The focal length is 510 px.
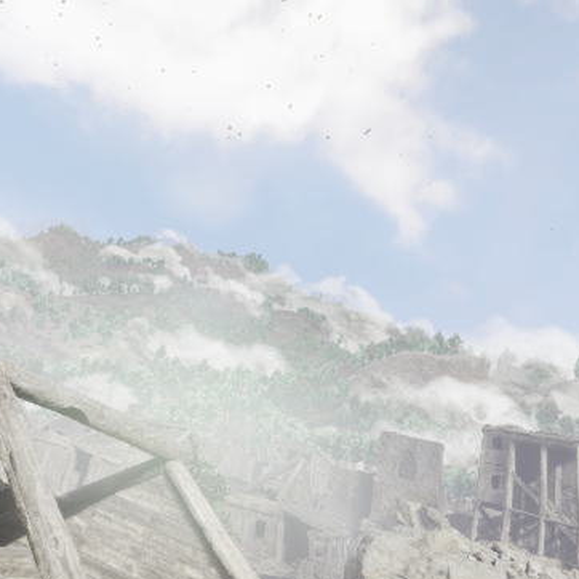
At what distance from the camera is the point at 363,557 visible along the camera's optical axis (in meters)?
19.0

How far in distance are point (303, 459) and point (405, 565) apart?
19.3m

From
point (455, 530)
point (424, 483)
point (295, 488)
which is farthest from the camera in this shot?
point (424, 483)

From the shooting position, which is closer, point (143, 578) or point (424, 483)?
point (143, 578)

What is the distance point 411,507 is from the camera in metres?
42.0

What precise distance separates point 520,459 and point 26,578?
4158cm

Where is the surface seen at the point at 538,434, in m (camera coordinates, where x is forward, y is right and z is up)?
(42.24, 17.44, -10.34)

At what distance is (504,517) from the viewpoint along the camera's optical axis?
41697 mm

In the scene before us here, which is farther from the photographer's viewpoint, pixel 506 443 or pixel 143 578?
pixel 506 443

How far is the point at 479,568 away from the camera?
722 inches

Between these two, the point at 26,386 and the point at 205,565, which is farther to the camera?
the point at 205,565

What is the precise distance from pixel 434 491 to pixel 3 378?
54.1 meters

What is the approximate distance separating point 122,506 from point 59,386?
391cm

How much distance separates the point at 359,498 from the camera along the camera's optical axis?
58252 mm

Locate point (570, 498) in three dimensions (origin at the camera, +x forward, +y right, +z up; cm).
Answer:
(4164, 1906, -1449)

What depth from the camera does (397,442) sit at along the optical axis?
57.8 meters

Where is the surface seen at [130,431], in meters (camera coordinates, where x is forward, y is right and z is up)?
(9.64, -3.11, -2.69)

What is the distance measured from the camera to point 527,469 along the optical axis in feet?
145

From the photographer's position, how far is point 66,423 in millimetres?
57524

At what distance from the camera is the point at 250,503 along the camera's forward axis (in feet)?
110

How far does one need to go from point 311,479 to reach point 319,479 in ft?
7.44

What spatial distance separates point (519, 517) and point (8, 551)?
4170 centimetres

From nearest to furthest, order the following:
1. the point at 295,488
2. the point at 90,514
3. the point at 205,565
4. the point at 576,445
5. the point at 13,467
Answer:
the point at 13,467, the point at 205,565, the point at 90,514, the point at 295,488, the point at 576,445
